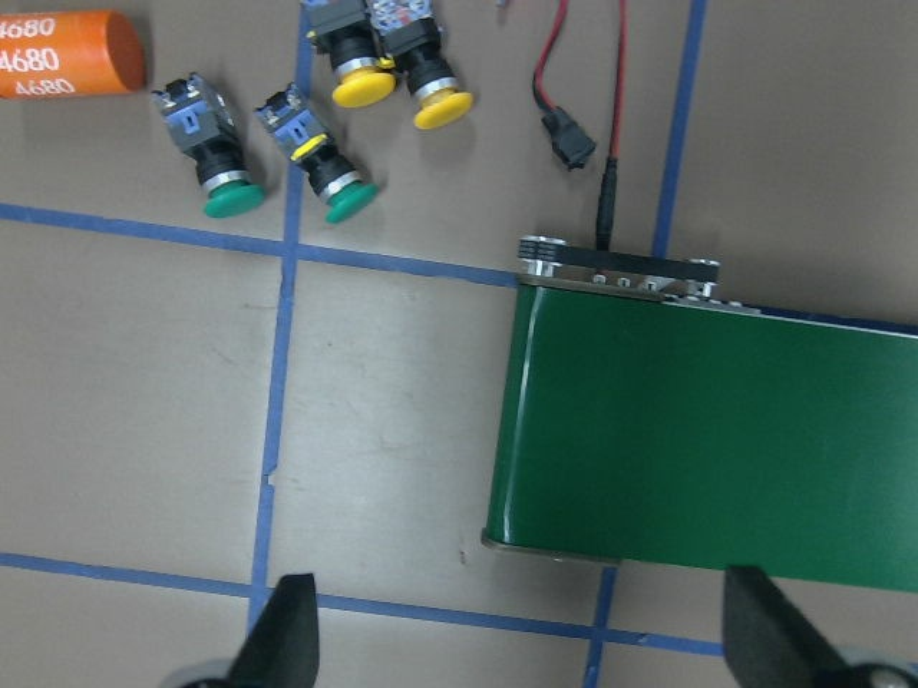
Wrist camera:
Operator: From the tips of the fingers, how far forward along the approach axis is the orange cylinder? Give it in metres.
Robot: 0.237
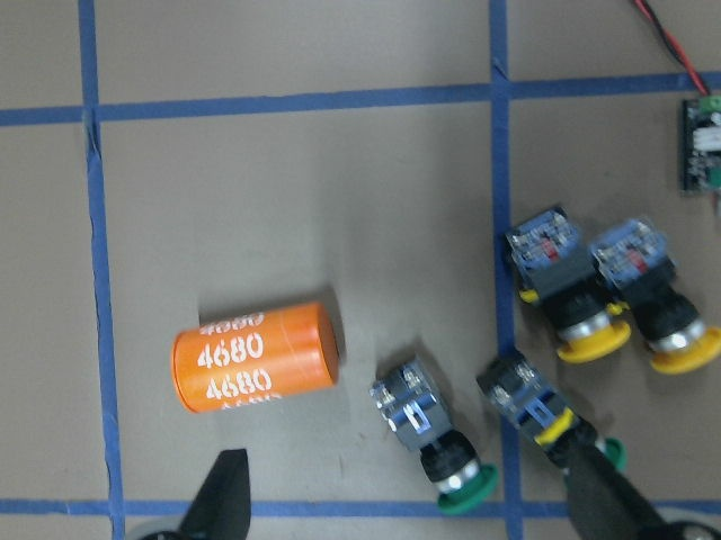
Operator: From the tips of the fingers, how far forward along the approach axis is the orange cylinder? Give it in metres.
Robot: 0.100
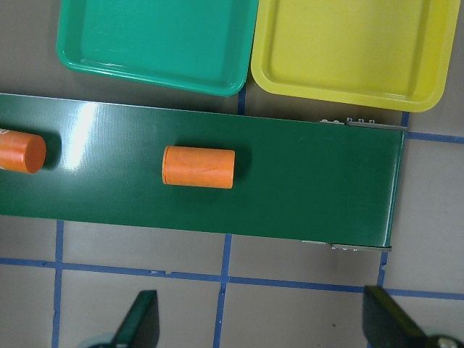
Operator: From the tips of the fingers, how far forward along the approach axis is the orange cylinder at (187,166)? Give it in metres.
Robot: 0.233
